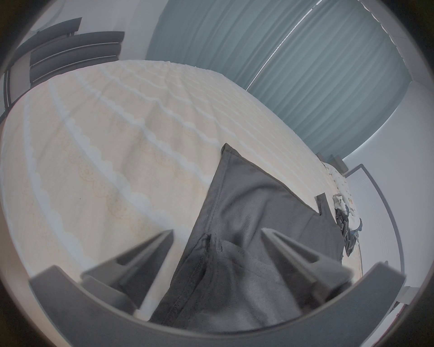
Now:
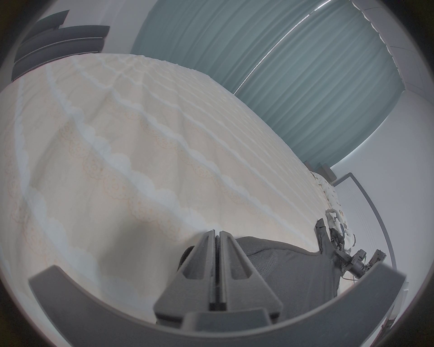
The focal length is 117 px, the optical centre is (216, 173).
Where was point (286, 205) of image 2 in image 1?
[285, 169]
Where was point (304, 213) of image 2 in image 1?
[305, 183]
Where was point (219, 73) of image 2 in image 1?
[231, 71]
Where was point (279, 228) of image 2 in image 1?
[278, 177]
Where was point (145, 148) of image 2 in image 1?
[198, 121]
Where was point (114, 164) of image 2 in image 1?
[187, 125]
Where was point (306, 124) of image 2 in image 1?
[316, 116]
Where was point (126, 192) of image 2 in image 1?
[195, 136]
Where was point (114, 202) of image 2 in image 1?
[191, 139]
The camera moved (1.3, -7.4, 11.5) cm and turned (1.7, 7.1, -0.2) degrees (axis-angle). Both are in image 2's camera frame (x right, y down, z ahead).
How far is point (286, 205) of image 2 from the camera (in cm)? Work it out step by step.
Match in image 1: (285, 169)
Lens distortion: too large to triangulate
Estimated depth ~ 24.0 cm
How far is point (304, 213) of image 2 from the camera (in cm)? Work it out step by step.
Match in image 1: (305, 183)
Lens distortion: too large to triangulate
Estimated depth ~ 29.4 cm
